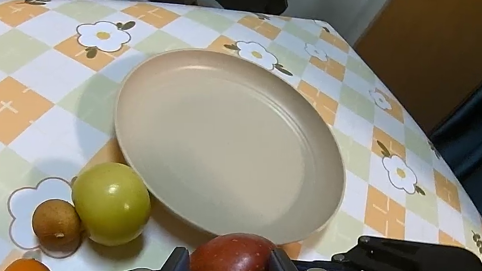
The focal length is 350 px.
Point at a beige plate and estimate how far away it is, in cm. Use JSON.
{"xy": [216, 134], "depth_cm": 28.6}
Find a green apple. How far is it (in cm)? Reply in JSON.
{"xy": [109, 196], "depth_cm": 17.8}
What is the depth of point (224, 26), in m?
0.41
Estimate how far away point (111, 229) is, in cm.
18.0
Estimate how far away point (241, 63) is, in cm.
32.7
